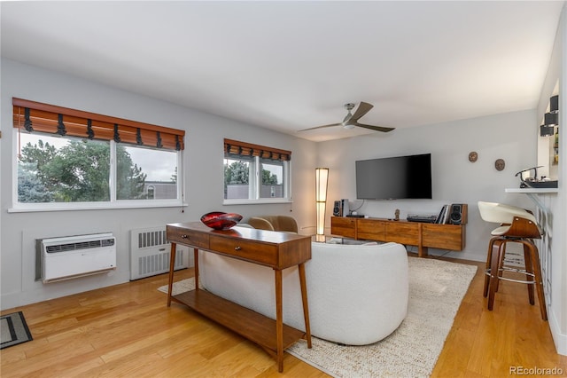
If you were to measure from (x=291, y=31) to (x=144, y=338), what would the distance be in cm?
249

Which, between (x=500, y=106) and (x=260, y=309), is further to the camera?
(x=500, y=106)

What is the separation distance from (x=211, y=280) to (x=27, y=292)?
68.3 inches

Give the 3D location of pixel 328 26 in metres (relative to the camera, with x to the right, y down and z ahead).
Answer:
(0.32, -1.17, 2.02)

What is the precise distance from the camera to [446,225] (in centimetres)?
420

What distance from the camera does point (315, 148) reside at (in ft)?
20.8

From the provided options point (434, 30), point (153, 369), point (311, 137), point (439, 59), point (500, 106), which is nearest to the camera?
point (153, 369)

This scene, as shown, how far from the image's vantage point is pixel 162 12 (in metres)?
1.88

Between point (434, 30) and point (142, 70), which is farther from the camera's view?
point (142, 70)

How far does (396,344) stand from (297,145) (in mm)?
4422

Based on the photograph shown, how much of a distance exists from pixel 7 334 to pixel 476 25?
410 cm

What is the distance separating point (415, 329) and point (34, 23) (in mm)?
3549

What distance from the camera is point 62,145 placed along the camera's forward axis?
2973 mm

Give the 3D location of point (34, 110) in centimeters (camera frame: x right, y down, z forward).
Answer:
(-241, -76, 271)

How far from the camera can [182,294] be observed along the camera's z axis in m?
2.63

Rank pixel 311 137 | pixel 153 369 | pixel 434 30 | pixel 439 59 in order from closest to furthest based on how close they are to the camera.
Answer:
pixel 153 369
pixel 434 30
pixel 439 59
pixel 311 137

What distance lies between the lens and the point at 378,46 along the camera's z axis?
230 centimetres

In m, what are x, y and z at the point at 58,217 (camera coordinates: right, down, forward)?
(-2.28, 0.29, 2.85)

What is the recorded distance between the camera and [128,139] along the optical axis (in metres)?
3.37

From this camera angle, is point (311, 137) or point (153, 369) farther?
point (311, 137)

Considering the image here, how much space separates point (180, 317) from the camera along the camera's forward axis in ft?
7.80

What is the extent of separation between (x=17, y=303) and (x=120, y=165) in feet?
5.37

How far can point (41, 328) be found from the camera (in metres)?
2.19
